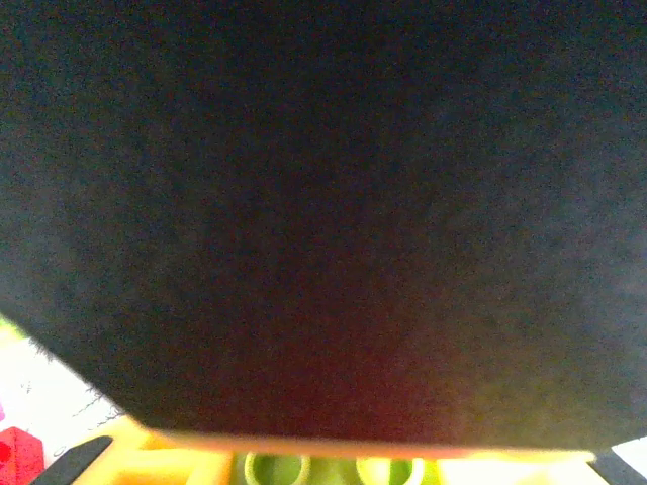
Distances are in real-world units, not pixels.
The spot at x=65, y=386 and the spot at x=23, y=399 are 1.7cm apart.
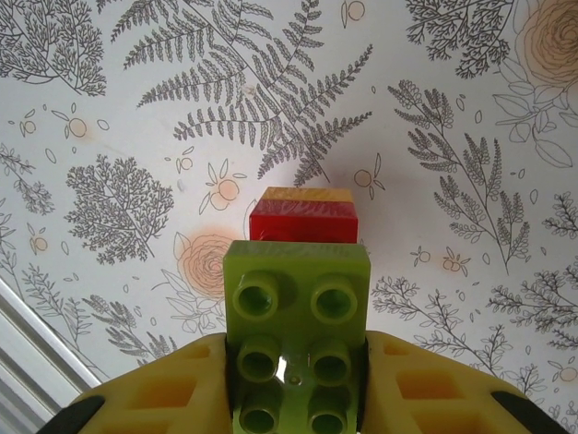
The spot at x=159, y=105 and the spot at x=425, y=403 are 16.5cm apart.
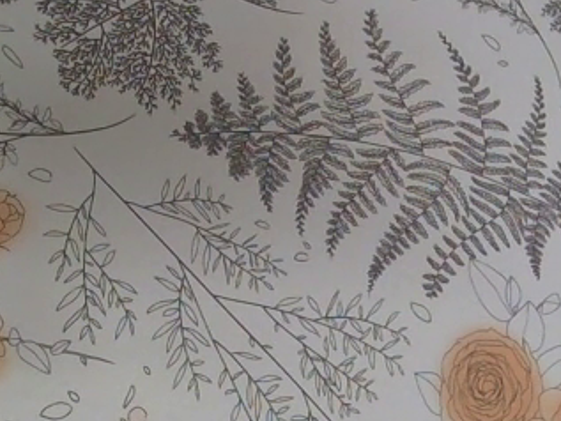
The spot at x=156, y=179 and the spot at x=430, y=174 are 9.9cm apart.
